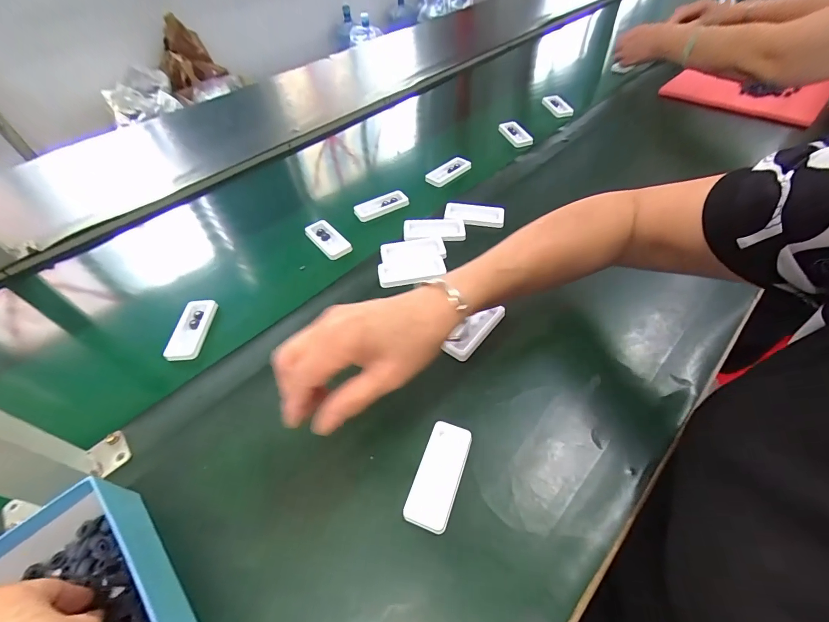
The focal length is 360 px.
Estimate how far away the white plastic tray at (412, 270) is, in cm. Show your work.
Edges: (378, 277), (445, 264)
True span ≈ 9.0 cm
Apparent span = √((445 - 378)² + (277 - 264)²) = 68 px
Distance from the camera = focal length × true span / apparent span = 360 × 9.0 / 68 = 47.6 cm
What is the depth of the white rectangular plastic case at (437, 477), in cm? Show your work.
Edges: (456, 425), (421, 528)
True span ≈ 9.5 cm
Apparent span = √((456 - 421)² + (528 - 425)²) = 109 px
Distance from the camera = focal length × true span / apparent span = 360 × 9.5 / 109 = 31.4 cm
